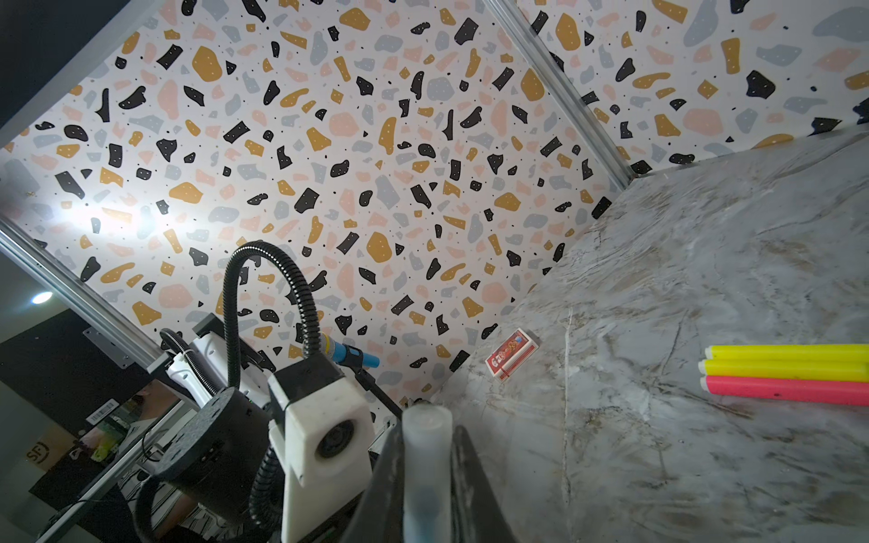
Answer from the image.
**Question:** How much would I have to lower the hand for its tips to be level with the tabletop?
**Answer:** 25.5 centimeters

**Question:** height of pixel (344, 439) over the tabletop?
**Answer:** 25.8 centimeters

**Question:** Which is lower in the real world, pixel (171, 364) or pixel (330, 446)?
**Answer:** Pixel (330, 446)

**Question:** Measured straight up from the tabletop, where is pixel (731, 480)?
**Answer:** 0.0 centimeters

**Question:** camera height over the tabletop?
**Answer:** 30.6 centimeters

